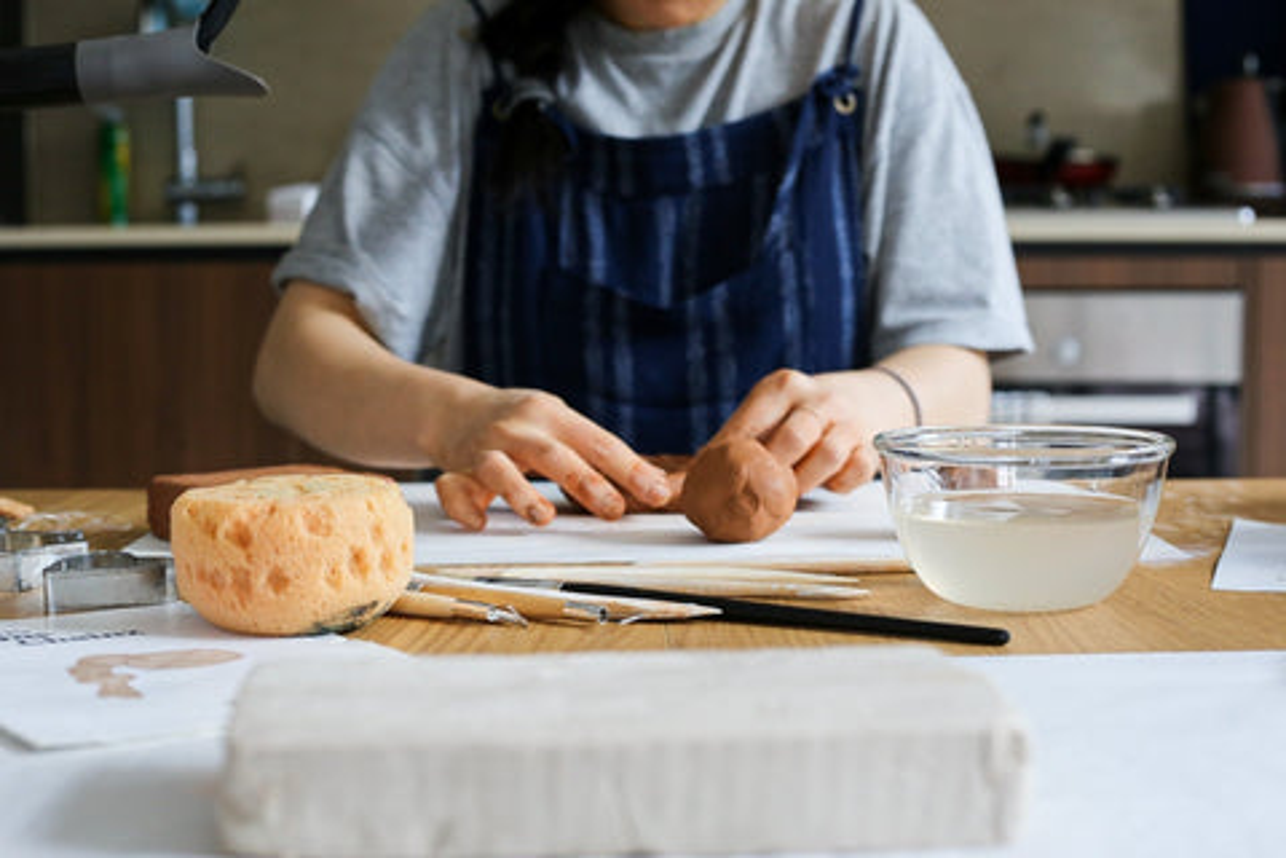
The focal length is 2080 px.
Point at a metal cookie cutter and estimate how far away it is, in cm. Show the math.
Position in the image: (108, 583)
Edges: (46, 585), (172, 580)
Size in pixels = sqrt((172 - 46)^2 + (585 - 580)^2) = 126 px
Physical size: about 4.9 cm
Distance = focal length * physical size / size in pixels = 2080 * 4.9 / 126 = 80.9 cm
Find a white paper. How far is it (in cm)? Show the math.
Position in the image: (660, 532)
Edges: (129, 548), (1174, 548)
Size in pixels = 1174 - 129 = 1045 px
Physical size: about 49.0 cm
Distance = focal length * physical size / size in pixels = 2080 * 49.0 / 1045 = 97.5 cm
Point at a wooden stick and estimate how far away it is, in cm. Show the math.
Position in the image: (671, 577)
Edges: (435, 572), (864, 593)
Size in pixels = sqrt((864 - 435)^2 + (593 - 572)^2) = 430 px
Physical size: about 17.1 cm
Distance = focal length * physical size / size in pixels = 2080 * 17.1 / 430 = 82.7 cm
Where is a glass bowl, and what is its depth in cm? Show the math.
Position in the image: (1024, 510)
Edges: (890, 510), (1156, 510)
Size in pixels = 1156 - 890 = 266 px
Physical size: about 10.4 cm
Distance = focal length * physical size / size in pixels = 2080 * 10.4 / 266 = 81.3 cm
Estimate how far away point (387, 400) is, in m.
1.259
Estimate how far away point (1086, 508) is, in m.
0.810
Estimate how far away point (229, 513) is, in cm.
75.0
